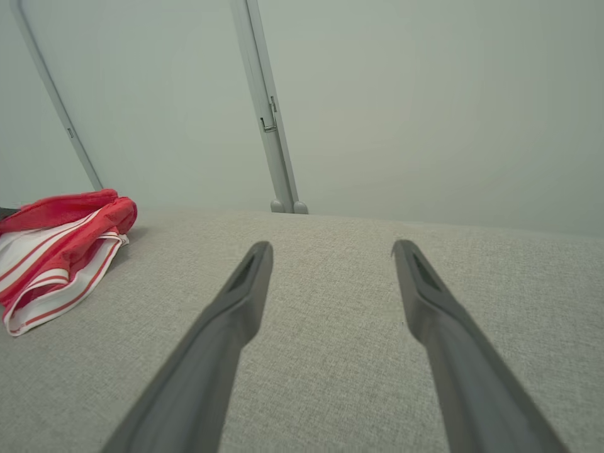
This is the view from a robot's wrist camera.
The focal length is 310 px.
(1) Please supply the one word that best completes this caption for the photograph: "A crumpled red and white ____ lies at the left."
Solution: Cloth
(2) Could you figure out which of the point at column 75, row 361 and the metal post at column 272, row 126 is farther away?
Solution: the metal post at column 272, row 126
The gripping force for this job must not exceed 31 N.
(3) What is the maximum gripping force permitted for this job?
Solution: The maximum gripping force permitted is 31 N.
(4) depth of the point at column 314, row 139
Solution: 0.659 m
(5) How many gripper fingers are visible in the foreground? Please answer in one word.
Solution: Two
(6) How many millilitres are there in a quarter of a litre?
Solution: 250 millilitres
(7) Not the pixel distance, the real one: how far is the point at column 314, row 139 from the metal post at column 272, row 126?
Solution: 0.108 m
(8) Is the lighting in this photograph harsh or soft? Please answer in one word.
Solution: Soft
